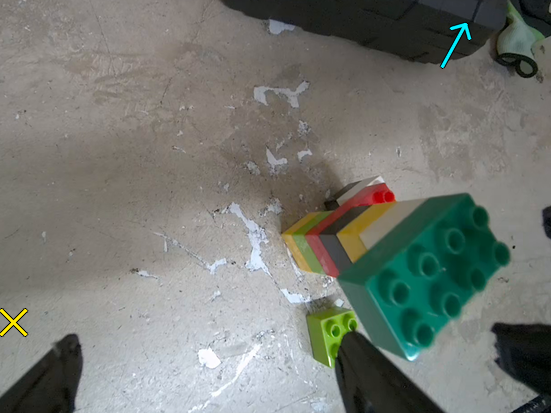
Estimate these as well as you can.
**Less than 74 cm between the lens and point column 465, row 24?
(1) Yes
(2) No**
(1)

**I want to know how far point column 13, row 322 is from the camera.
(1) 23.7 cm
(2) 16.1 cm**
(2)

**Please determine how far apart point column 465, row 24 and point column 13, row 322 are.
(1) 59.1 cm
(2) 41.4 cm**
(2)

